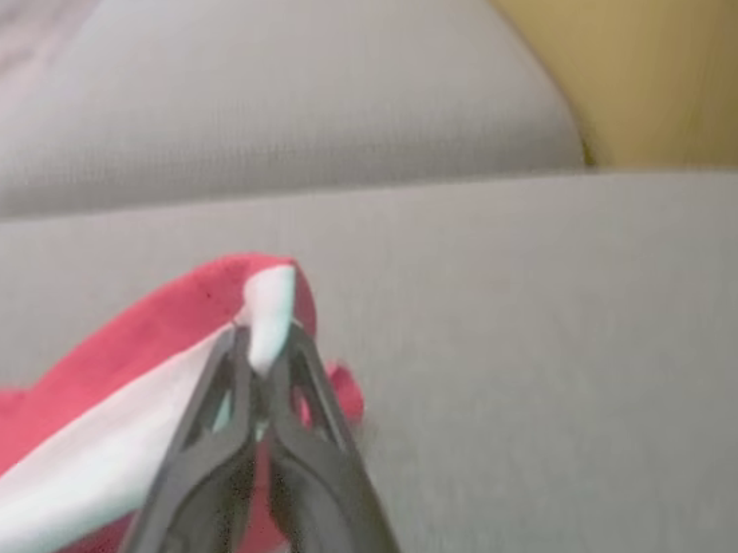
Q1. camera to point column 667, row 197 distance pls
Answer in cm. Number only.
A1. 42.3

Q2. i need the depth for point column 536, row 401
Answer in cm. Number only.
A2. 27.4

Q3. what is distance of point column 244, row 20 to the camera
Answer in cm. Number only.
A3. 73.6

Q4. Is it point column 419, row 521 or point column 654, row 376 that's closer to the camera?
A4. point column 419, row 521

Q5. Estimate how far point column 536, row 401 lies from point column 244, row 20 in the physical scene. Answer in cm. Number only.
A5. 60.7

Q6. How far is point column 419, row 521 to point column 654, row 376 (cm)? Number only.
A6. 12.0

